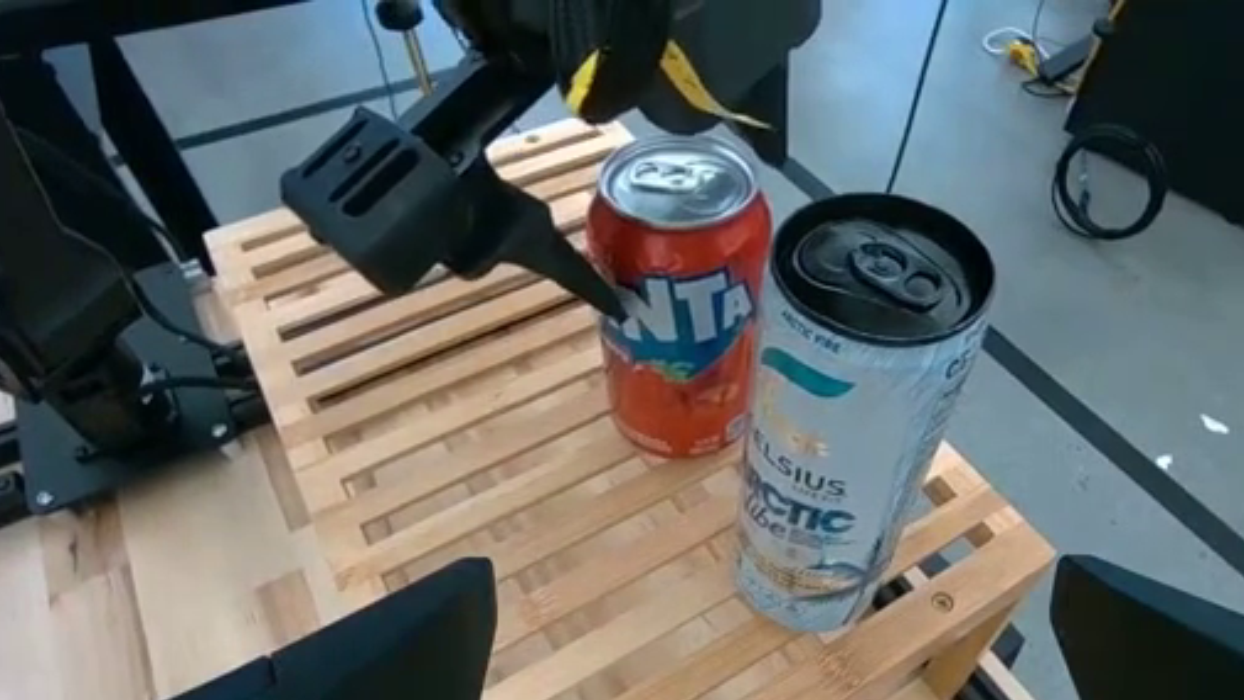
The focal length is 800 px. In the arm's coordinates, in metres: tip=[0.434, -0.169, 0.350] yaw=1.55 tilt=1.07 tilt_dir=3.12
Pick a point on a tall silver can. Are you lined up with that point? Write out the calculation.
Tall silver can: at (851, 422)
Going straight down, the gripper lands: below the image
Error right in the image: about 0.025 m
Error up in the image: about 0.079 m
Image right, in the arm's axes = (cos(yaw), sin(yaw)) = (cos(1.55), sin(1.55)) = (0.021, 1.000)
Image up, in the arm's axes = (-sin(yaw), cos(yaw)) = (-1.000, 0.021)
Move = error right * image right + error up * image up = 0.025 * (0.021, 1.000) + 0.079 * (-1.000, 0.021) = (-0.078, 0.027) m
Goal = tip + move = (0.434, -0.169) + (-0.078, 0.027) = (0.356, -0.142) m
Length of the move = sqrt((-0.078)^2 + 0.027^2) = 0.083 m
Lined up (within 0.02 m)? 0.083 >= 0.02, so no
